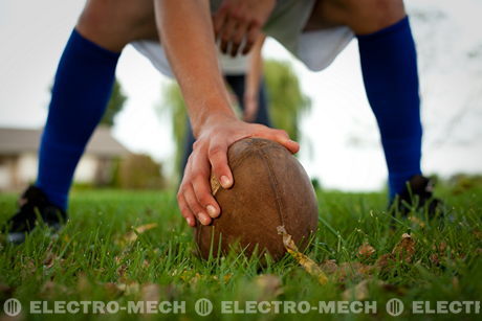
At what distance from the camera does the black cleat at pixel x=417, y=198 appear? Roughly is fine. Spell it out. one hundred thirty-one centimetres
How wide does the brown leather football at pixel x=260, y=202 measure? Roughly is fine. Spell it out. eighteen centimetres
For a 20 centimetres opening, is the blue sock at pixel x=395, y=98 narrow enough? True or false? true
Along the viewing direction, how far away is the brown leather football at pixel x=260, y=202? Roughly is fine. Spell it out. one hundred two centimetres
